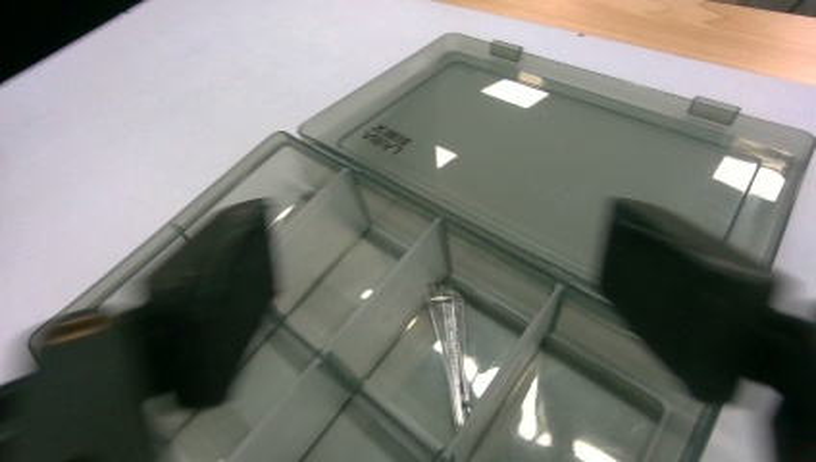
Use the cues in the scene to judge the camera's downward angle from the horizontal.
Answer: approx. 55°
